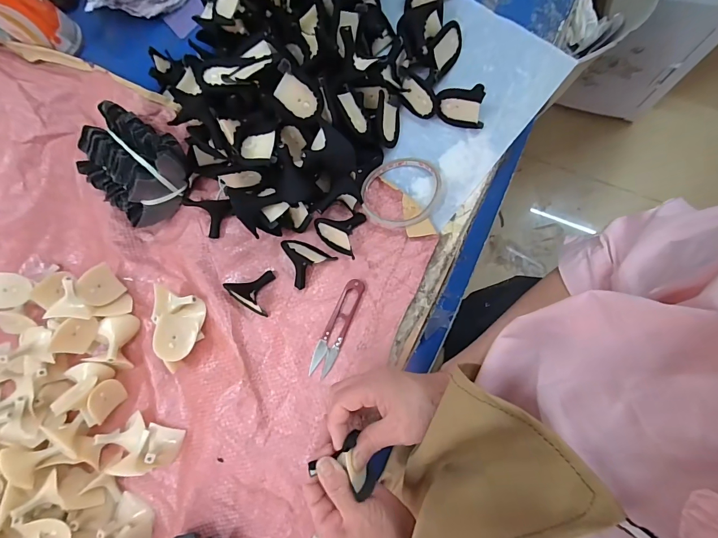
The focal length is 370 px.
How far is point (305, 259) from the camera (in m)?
0.40
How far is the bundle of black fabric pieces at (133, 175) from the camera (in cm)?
44.2
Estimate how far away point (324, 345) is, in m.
0.41
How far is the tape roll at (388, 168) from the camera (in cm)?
41.6
